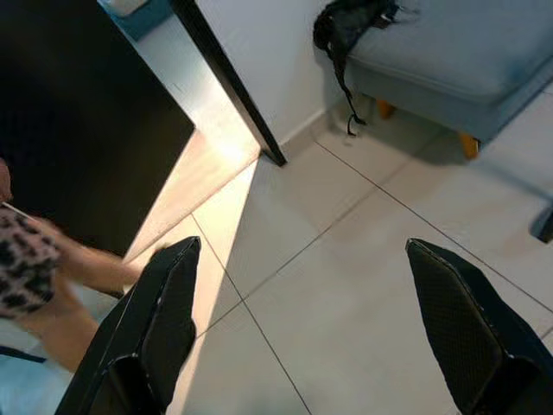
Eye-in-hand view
- point (486, 128) camera range: 83 cm.
- closer one (point (295, 360), point (216, 175)): Point (295, 360).
- point (454, 111) distance to camera: 83 cm.
- line length point (454, 111) to point (433, 64): 12 cm.
- viewer distance to point (340, 154): 119 cm.
